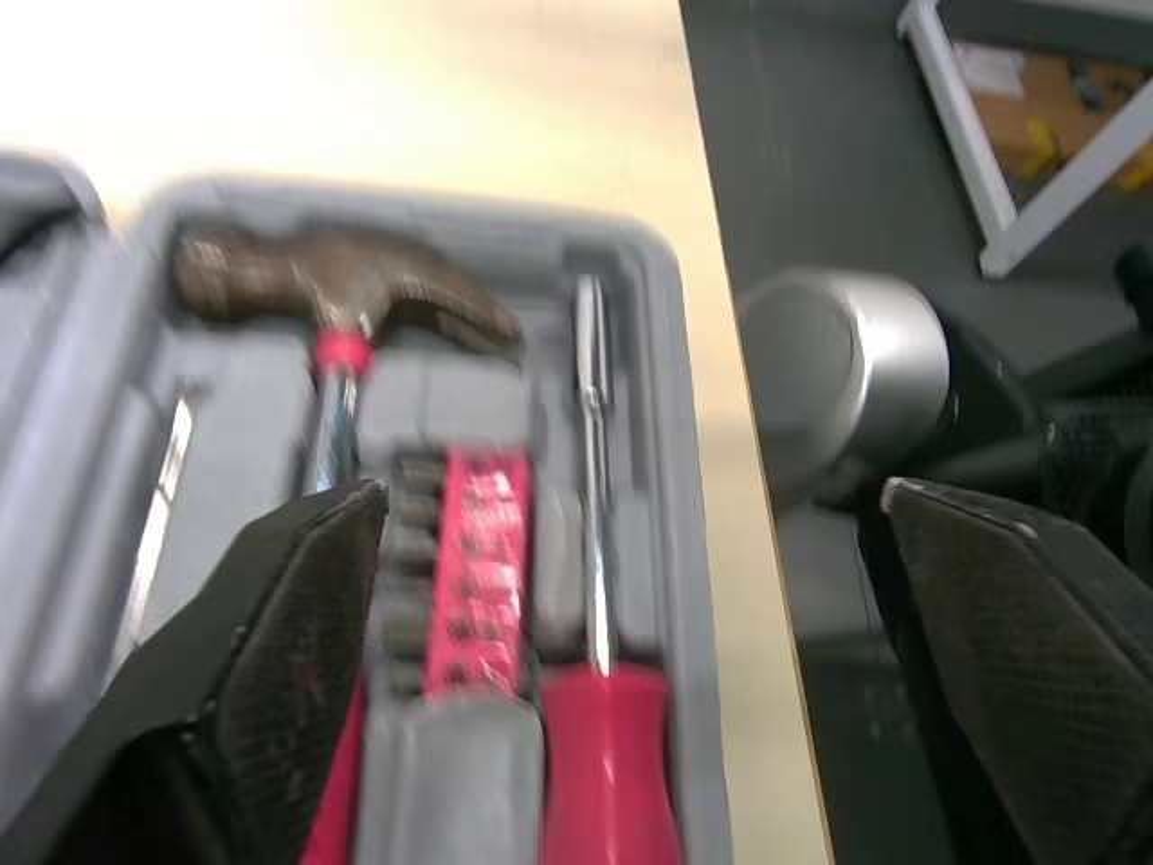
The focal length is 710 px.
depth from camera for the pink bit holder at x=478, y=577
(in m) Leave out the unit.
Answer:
0.129
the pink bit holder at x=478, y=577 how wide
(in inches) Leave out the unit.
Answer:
0.7
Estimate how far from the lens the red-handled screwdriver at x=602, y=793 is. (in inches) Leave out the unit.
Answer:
4.4
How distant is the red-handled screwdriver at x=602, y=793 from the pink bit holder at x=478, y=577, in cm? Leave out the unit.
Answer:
4.2
